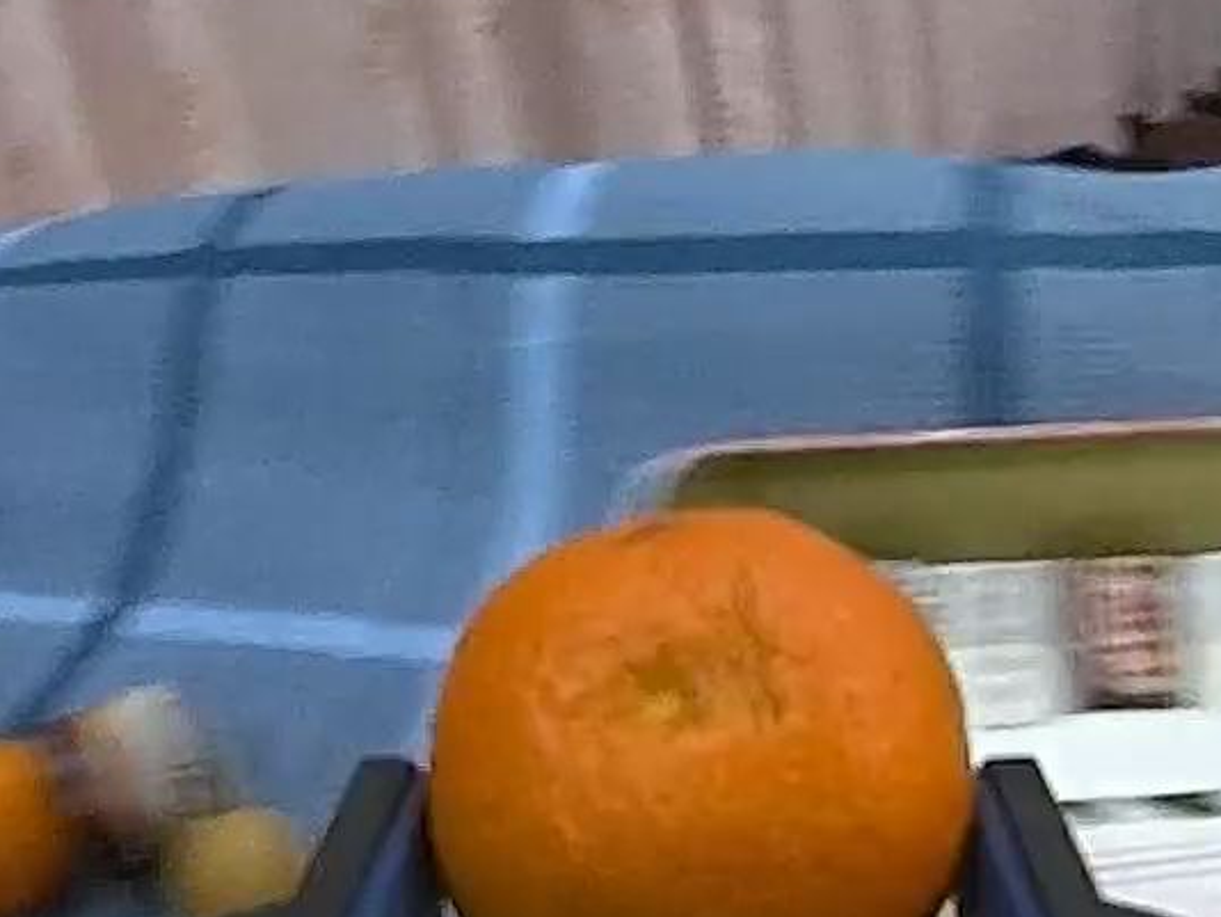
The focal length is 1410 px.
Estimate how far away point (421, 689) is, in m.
0.29
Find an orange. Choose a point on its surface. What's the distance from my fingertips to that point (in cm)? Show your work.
Where the fingertips would meet: pixel (697, 830), depth ≈ 12.9 cm
Orange: pixel (698, 792), depth ≈ 9.9 cm
Ahead = object depth − fingertip depth = 9.9 − 12.9 = -3.0 cm
Right of the fingertips ≈ 0.0 cm
Down from the fingertips ≈ -1.1 cm
Total distance = √(ahead² + right² + down²) = √((-3.0)² + 0.0² + (-1.1)²) = 3.2 cm
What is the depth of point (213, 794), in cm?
24.5
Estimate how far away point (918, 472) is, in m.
0.26
